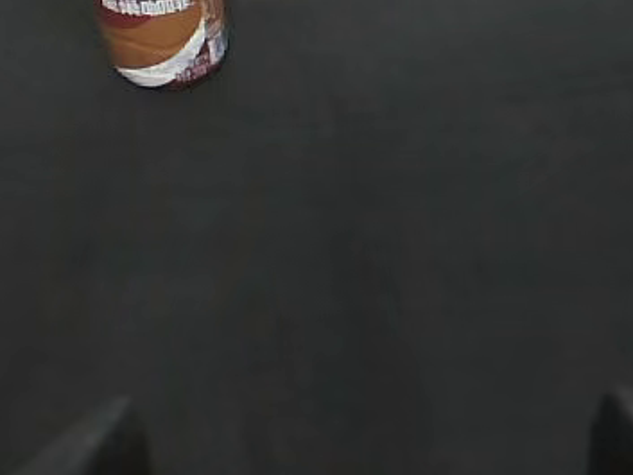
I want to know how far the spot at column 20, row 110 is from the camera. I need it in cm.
39.7
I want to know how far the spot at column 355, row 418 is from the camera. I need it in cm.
29.6
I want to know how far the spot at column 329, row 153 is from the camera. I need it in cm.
37.2
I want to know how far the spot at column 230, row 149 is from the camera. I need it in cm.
37.6
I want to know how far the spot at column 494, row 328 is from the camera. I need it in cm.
31.3
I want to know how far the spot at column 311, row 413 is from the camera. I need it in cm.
29.8
